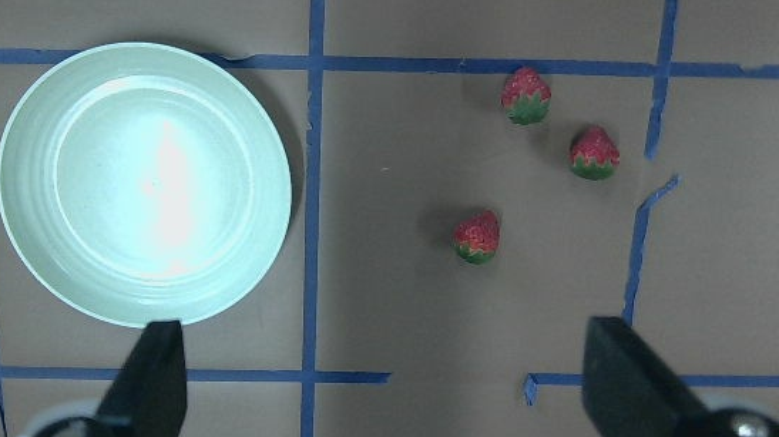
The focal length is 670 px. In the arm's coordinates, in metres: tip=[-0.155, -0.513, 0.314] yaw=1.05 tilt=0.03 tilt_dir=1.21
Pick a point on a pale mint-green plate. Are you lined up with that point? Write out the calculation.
Pale mint-green plate: pixel (144, 184)
Where the gripper would land: (346, 142)
Error right in the picture ≈ -0.140 m
Error up in the picture ≈ -0.026 m
Picture right, in the arm's axes = (cos(yaw), sin(yaw)) = (cos(1.05), sin(1.05)) = (0.498, 0.867)
Picture up, in the arm's axes = (-sin(yaw), cos(yaw)) = (-0.867, 0.498)
Move = error right * picture right + error up * picture up = -0.140 * (0.498, 0.867) + (-0.026) * (-0.867, 0.498) = (-0.047, -0.134) m
Target = tip + move = (-0.155, -0.513) + (-0.047, -0.134) = (-0.202, -0.647) m
Distance to move = sqrt((-0.047)^2 + (-0.134)^2) = 0.142 m
Lined up (within 0.02 m)? 0.142 >= 0.02, so no
